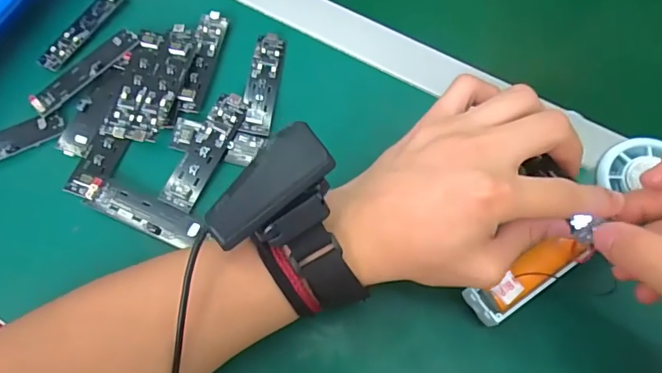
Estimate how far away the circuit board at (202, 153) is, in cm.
34.6
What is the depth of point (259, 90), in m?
0.37
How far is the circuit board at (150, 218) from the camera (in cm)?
33.5
